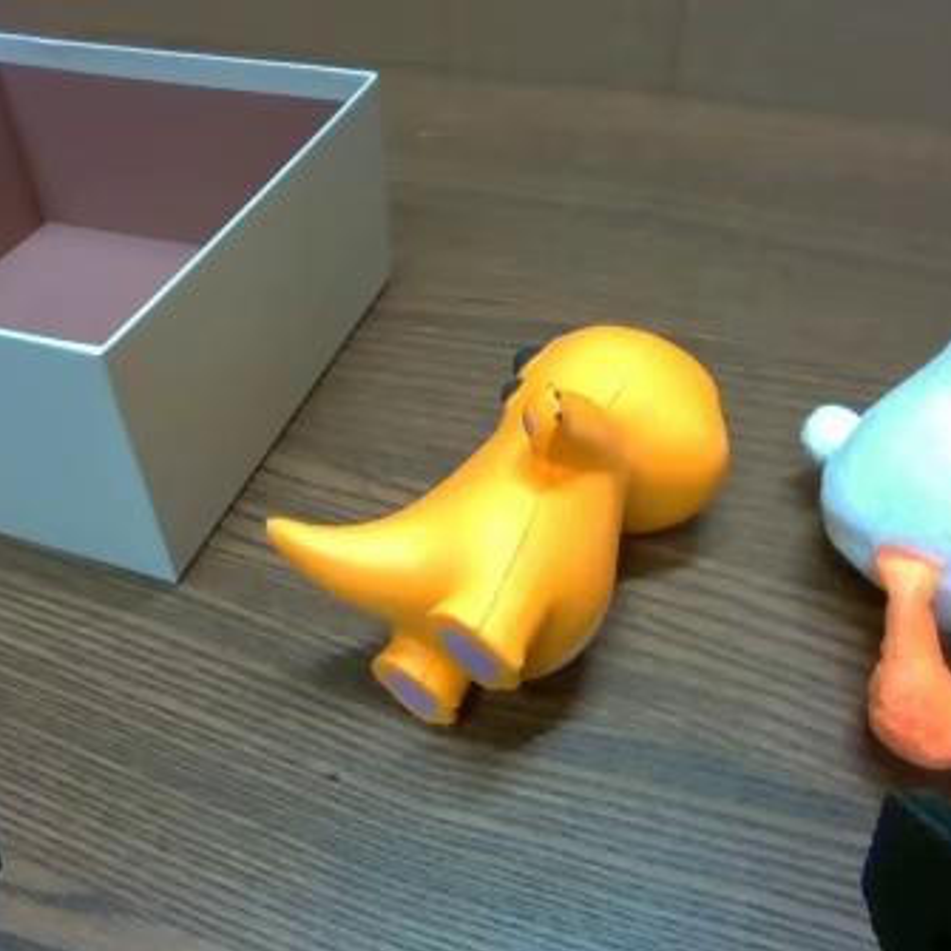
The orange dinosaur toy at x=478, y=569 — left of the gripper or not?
no
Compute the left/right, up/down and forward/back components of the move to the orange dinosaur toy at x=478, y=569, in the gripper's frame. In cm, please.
1.4 cm right, 3.9 cm down and 13.1 cm forward
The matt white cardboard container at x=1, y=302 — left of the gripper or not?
yes
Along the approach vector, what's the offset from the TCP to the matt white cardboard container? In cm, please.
approximately 34.3 cm
